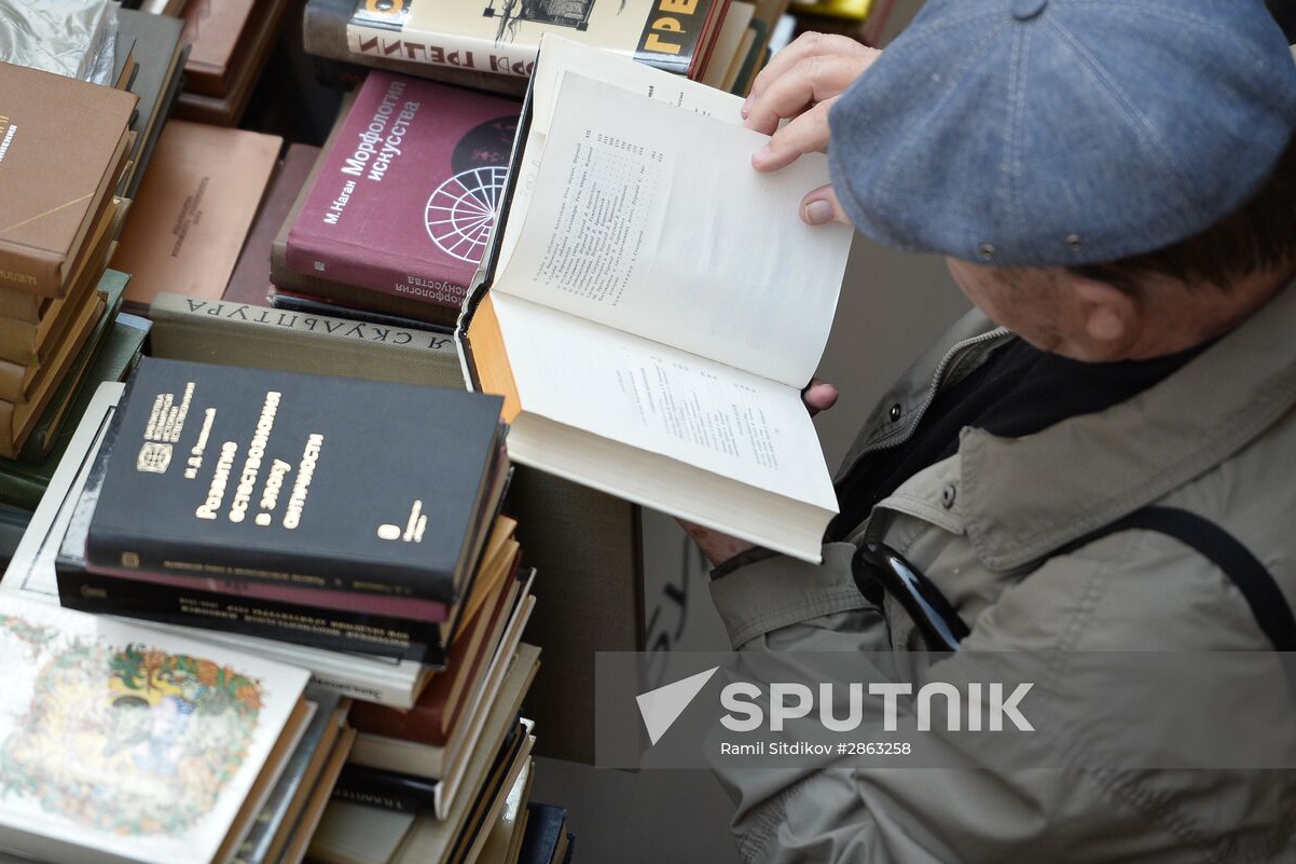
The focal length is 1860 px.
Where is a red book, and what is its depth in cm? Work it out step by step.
Pixel: (401, 199)
Opposite edges: (329, 298), (477, 93)
Span in pixels = √((477 − 329)² + (298 − 93)²) = 253 px
Real span ≈ 15.0 cm
Distance from the camera = focal length × real span / span in pixels = 1860 × 15.0 / 253 = 110.3 cm
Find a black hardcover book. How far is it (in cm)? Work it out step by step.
Pixel: (297, 482)
Opposite edges: (104, 480), (493, 489)
Span in pixels = √((493 − 104)² + (489 − 480)²) = 389 px
Real span ≈ 18.0 cm
Distance from the camera = focal length × real span / span in pixels = 1860 × 18.0 / 389 = 86.1 cm
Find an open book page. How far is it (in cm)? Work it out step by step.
Pixel: (676, 233)
Opposite edges: (540, 164), (832, 315)
Span in pixels = √((832 − 540)² + (315 − 164)²) = 329 px
Real span ≈ 17.8 cm
Distance from the camera = focal length × real span / span in pixels = 1860 × 17.8 / 329 = 100.6 cm
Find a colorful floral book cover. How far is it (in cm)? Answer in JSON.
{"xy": [69, 735], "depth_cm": 83.9}
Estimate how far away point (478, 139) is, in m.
1.135
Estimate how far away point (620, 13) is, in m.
1.109
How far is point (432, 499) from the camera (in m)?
0.852
